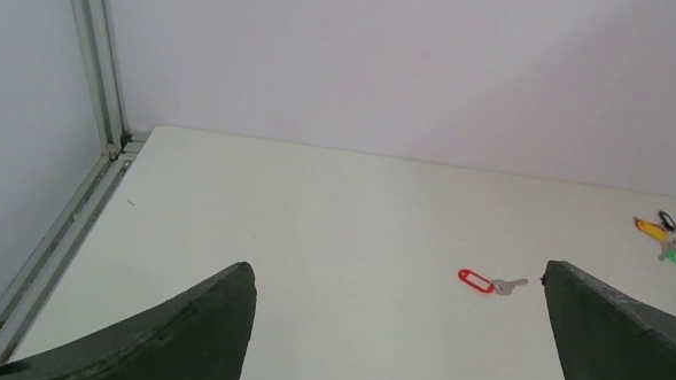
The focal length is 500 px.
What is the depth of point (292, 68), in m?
0.679
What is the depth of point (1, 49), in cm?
46.8
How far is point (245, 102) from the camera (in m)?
0.708
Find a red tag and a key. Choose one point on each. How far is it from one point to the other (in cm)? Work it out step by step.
Red tag: at (468, 277), depth ≈ 62.0 cm
Key: at (502, 285), depth ≈ 62.1 cm
Offset in the image plane ≈ 4.3 cm
Depth offset = 62.1 − 62.0 = 0.1 cm
Total distance = √(offset in the image plane² + depth offset²) = √(4.3² + 0.1²) = 4.3 cm
